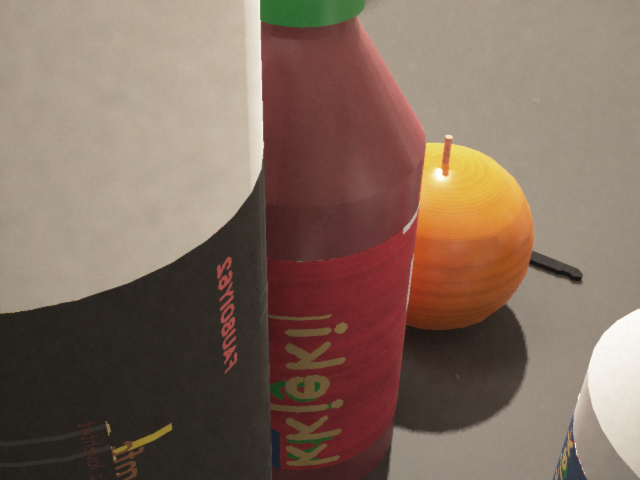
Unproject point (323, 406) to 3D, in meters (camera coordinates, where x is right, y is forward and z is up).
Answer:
(0.001, 0.234, -0.047)

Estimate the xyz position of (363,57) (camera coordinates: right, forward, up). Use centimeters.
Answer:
(1.0, 19.4, 4.2)

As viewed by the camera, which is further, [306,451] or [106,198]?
[306,451]

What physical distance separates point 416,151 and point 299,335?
0.06m

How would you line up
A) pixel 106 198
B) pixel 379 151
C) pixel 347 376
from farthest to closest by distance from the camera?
pixel 347 376, pixel 379 151, pixel 106 198

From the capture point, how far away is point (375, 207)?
19.7 cm

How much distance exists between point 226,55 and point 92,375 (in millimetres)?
48

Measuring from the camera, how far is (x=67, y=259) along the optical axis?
104mm

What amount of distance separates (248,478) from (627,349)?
0.08 m

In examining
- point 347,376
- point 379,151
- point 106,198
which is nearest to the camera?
point 106,198

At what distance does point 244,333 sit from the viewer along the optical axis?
5.49 inches

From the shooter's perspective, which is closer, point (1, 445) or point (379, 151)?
point (1, 445)

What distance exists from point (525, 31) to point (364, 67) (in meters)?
0.38

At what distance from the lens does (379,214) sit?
0.20 metres

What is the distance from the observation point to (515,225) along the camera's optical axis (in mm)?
286

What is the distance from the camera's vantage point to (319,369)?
0.22 meters

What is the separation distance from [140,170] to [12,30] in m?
0.02

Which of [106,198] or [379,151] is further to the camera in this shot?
[379,151]

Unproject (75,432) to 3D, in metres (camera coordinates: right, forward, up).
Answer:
(-0.036, 0.122, -0.028)

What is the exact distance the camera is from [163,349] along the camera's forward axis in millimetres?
122

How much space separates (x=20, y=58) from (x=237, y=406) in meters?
0.08

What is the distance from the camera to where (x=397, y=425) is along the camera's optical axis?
11.14 inches

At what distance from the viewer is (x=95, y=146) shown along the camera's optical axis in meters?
0.10
